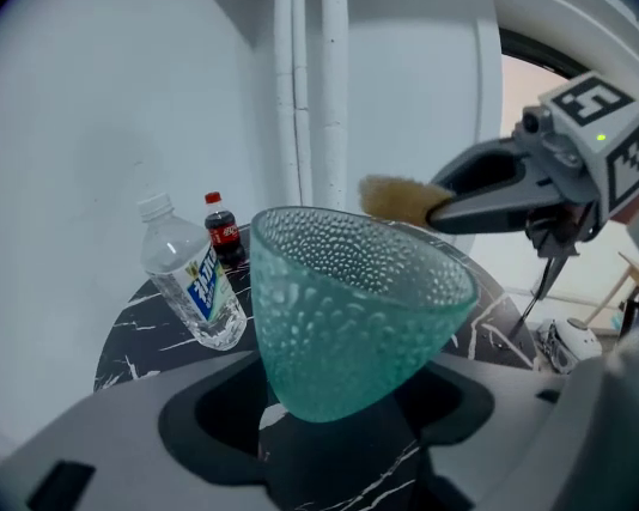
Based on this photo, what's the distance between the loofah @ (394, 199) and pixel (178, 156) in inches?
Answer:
29.3 inches
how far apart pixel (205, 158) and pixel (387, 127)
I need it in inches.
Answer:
29.0 inches
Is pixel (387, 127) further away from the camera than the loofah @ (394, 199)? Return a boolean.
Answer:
True
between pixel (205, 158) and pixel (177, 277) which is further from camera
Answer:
Pixel (205, 158)
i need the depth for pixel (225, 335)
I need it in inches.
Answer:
8.0 inches
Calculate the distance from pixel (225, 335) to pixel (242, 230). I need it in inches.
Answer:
16.5 inches
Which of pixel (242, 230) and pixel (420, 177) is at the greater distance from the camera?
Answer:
Pixel (420, 177)
